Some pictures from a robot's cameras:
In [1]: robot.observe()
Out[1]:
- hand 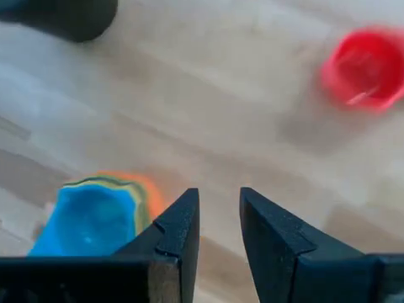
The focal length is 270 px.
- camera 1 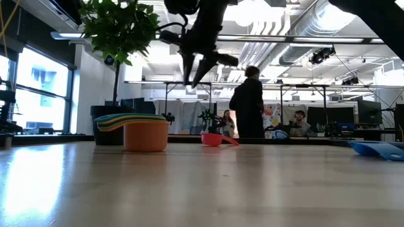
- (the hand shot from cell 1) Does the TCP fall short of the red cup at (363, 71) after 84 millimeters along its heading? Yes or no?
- Yes
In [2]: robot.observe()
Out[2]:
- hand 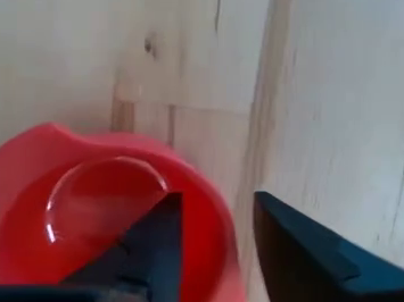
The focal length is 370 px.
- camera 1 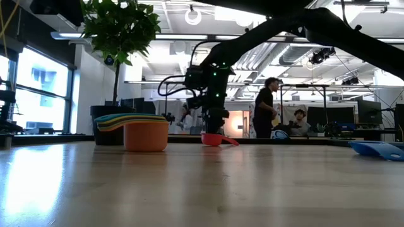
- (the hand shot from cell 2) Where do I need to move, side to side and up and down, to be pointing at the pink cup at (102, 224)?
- 36 millimeters to the left, then 5 millimeters down
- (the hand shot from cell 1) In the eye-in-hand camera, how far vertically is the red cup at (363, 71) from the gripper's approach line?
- 39 millimeters up
